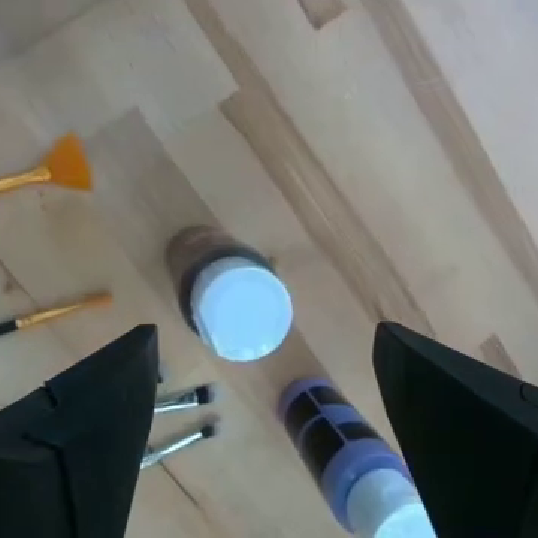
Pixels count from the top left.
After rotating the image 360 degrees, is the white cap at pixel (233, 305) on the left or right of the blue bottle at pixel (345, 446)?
left
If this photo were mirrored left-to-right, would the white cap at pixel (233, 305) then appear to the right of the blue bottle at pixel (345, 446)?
yes
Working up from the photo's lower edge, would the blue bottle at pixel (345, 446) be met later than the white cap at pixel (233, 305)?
no
